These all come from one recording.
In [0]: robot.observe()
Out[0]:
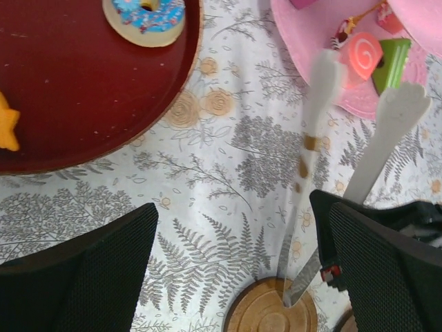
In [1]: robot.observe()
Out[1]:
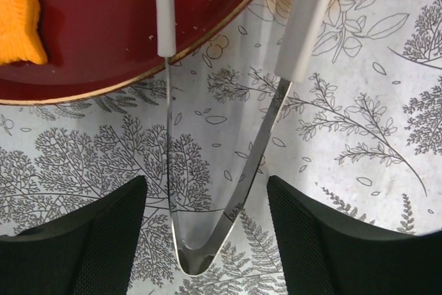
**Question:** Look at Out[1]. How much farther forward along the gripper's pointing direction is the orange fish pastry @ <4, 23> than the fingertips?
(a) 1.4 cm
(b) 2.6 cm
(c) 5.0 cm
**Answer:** (c)

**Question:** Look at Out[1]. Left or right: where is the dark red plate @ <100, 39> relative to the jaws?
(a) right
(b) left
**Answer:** (b)

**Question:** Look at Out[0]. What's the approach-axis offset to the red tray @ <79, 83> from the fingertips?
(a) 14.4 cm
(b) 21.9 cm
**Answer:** (a)

